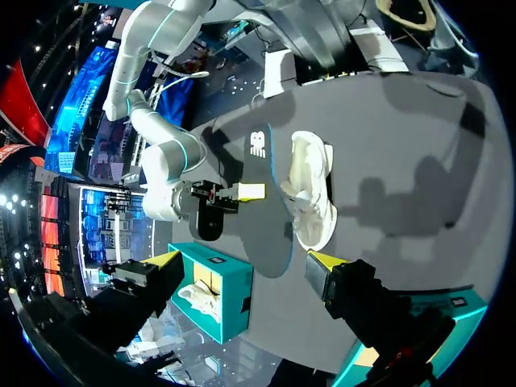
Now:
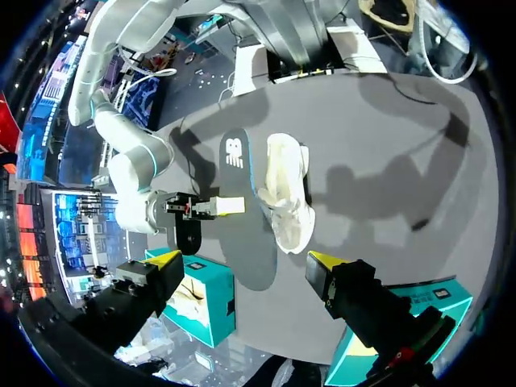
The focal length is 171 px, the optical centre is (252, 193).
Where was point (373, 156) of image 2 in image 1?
[396, 155]
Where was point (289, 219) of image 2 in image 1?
[311, 214]
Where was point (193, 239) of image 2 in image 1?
[214, 225]
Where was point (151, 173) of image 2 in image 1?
[182, 166]
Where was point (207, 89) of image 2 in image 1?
[240, 94]
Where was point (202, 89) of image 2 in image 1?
[235, 95]
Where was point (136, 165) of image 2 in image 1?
[168, 157]
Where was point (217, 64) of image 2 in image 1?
[248, 69]
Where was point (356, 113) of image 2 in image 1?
[379, 112]
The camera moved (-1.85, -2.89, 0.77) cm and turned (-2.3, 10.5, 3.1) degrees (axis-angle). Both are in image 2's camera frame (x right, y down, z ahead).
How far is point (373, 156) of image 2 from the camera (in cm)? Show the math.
Match in image 1: (396, 155)
Lens distortion: too large to triangulate
Estimated depth ~ 34.4 cm
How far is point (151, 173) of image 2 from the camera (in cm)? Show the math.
Match in image 1: (182, 166)
Lens distortion: too large to triangulate
Estimated depth ~ 36.7 cm
